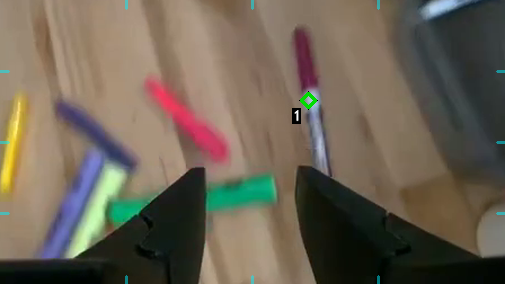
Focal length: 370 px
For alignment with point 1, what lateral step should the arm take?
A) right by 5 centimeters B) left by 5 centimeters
A
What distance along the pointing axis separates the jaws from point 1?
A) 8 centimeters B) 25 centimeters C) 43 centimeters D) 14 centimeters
D
